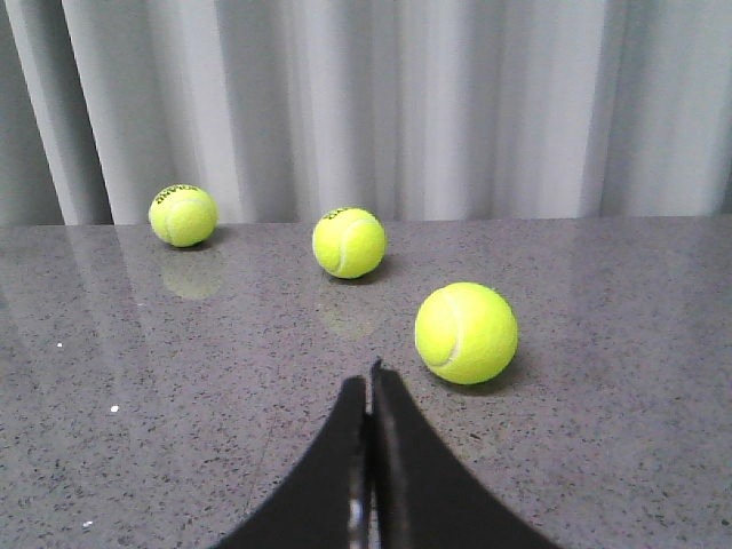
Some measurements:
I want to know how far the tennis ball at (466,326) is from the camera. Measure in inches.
13.8 inches.
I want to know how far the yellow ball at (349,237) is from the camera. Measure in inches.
19.7 inches.
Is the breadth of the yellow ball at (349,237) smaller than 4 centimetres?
No.
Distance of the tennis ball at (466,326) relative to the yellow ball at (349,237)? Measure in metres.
0.179 metres.
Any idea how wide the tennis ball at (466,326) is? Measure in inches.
2.6 inches.
